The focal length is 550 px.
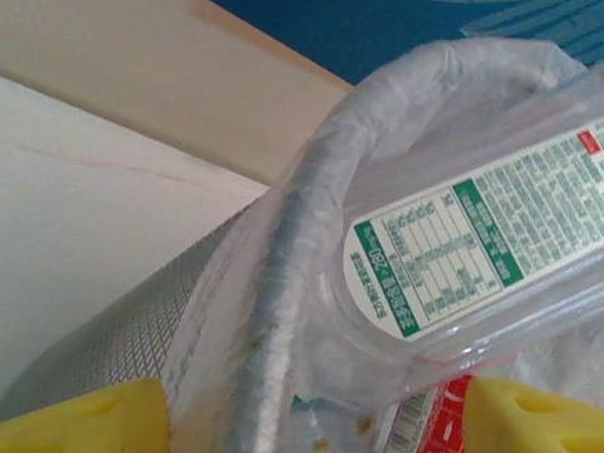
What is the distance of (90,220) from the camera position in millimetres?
352

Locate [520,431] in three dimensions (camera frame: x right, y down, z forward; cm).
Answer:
(2.9, 2.7, 7.3)

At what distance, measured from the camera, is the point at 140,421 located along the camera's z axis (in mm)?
81

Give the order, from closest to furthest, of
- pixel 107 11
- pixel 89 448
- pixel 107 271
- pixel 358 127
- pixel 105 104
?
pixel 89 448 < pixel 358 127 < pixel 107 11 < pixel 107 271 < pixel 105 104

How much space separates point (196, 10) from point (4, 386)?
0.763 feet

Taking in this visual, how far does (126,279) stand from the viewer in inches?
14.00

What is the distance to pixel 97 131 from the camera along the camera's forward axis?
0.38 m

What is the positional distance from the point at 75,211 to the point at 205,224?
9.6cm

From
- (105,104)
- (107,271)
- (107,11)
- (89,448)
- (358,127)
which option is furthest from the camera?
(105,104)

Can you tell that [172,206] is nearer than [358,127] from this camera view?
No

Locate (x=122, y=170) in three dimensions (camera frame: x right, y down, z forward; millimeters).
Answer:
(-125, -39, 378)

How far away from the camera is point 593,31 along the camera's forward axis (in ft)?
1.04

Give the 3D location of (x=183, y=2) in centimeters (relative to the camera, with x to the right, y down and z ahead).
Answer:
(-6.8, -12.8, 30.4)

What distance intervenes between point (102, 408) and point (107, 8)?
0.937ft

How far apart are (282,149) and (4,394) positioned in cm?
25.6

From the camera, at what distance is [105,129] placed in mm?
381

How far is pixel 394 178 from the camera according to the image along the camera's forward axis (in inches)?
5.34

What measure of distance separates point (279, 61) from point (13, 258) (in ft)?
0.66

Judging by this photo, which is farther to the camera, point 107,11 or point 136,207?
point 136,207

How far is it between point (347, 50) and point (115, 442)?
0.30 metres

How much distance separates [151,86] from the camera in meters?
0.37

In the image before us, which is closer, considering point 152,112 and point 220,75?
point 220,75

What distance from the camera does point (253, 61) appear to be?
34.9 centimetres
